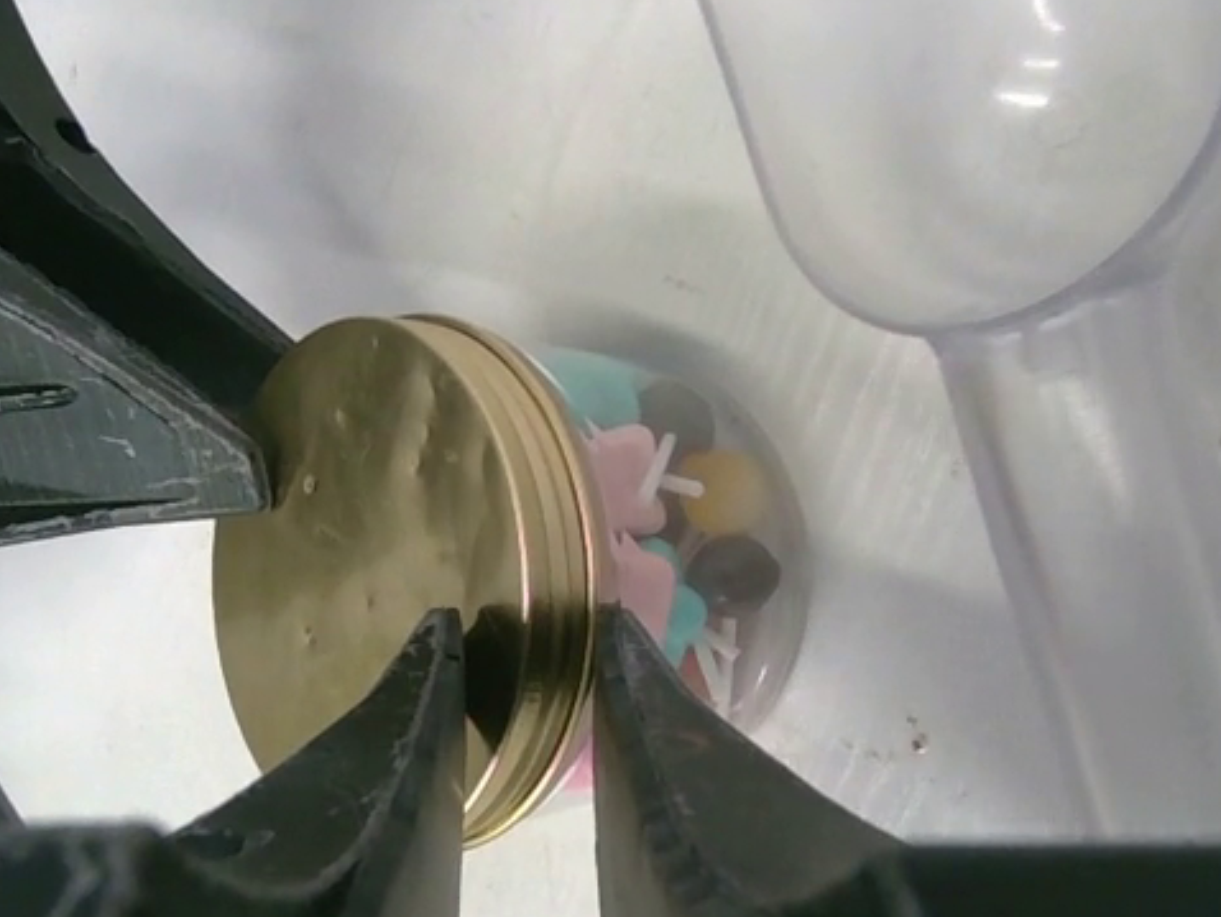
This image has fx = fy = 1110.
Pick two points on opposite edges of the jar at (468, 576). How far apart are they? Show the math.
Actual size: about 9.4 cm
Opposite edges: (259, 513), (784, 673)
Apparent size = sqrt((784 - 259)^2 + (673 - 513)^2) = 549 px
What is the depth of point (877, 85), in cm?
18.0
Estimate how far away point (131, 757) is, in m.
0.354
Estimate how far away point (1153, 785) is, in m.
0.150
